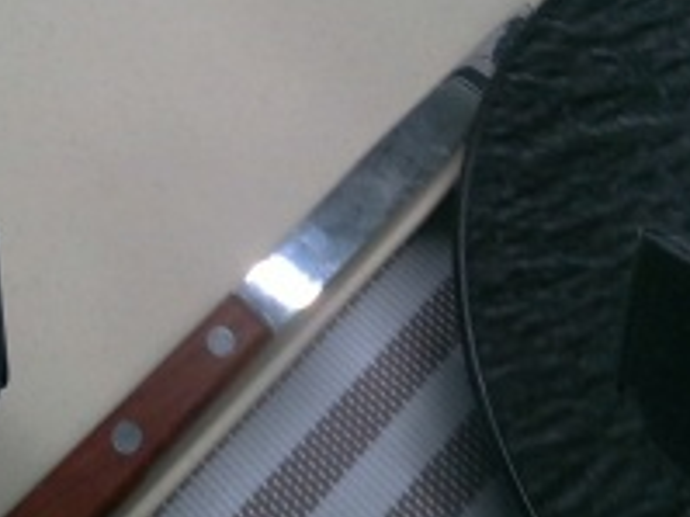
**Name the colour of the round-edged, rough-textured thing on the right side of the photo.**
It is very dark, close to black.

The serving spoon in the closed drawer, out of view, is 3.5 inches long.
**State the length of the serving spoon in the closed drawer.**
The serving spoon is 3.5 inches long.

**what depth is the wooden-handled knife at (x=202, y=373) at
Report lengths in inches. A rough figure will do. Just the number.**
6

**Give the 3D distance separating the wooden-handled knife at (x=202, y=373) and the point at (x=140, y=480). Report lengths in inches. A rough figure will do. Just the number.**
1

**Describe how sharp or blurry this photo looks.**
The photo looks soft and slightly blurry, with little fine detail.

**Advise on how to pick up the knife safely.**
Grip it by the handle.

